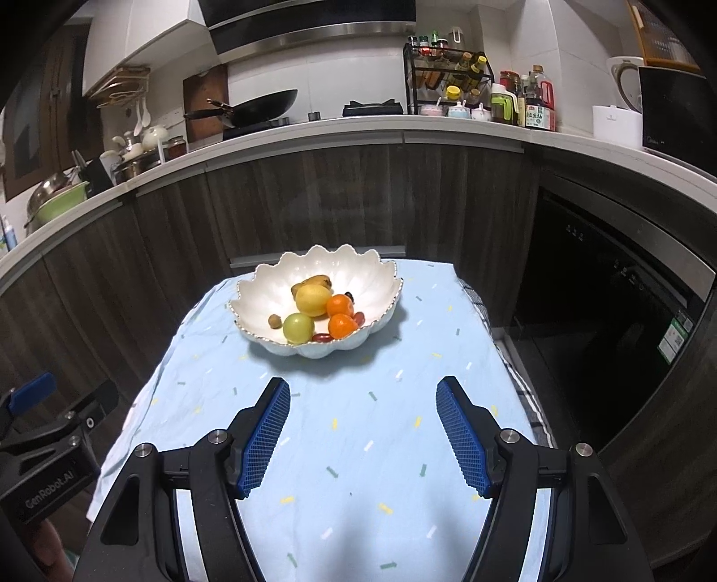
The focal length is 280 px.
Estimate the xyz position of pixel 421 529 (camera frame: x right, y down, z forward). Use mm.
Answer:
(54, 204, 190)

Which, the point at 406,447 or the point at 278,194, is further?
the point at 278,194

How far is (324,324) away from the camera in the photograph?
44.7cm

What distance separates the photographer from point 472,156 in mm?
627

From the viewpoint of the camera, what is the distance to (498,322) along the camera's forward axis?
95.5cm

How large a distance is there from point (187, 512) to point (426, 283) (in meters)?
0.54

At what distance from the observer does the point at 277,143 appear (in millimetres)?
627

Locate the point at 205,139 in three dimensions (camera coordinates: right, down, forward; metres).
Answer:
(-0.774, -0.834, 1.014)

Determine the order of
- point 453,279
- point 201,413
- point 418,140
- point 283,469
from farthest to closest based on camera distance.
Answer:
point 418,140 > point 453,279 > point 201,413 > point 283,469

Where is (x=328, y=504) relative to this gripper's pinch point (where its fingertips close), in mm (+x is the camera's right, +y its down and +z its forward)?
(-34, 156, 90)

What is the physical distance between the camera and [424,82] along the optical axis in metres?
0.84

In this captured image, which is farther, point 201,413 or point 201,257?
point 201,257

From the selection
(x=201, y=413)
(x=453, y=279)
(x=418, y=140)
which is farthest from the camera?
(x=418, y=140)

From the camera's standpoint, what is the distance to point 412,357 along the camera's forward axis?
0.38 meters

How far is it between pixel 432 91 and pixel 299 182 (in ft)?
2.57

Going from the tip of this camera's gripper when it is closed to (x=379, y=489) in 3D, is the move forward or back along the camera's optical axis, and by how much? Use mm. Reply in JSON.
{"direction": "forward", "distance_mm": 102}

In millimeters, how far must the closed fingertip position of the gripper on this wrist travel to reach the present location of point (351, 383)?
233

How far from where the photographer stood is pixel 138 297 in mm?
781

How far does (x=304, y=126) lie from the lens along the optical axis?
1.913 feet

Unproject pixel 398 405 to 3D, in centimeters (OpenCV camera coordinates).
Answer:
(4.3, 11.7, 31.8)

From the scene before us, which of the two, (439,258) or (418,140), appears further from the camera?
(439,258)

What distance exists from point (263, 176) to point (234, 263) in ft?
1.04

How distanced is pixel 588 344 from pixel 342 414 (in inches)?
23.10

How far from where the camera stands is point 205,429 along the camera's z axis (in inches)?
11.37

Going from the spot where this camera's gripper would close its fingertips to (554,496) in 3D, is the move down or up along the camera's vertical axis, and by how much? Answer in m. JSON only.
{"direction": "down", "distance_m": 0.024}

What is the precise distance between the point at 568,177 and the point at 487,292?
0.49 meters

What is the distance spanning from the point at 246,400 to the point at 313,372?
103 mm
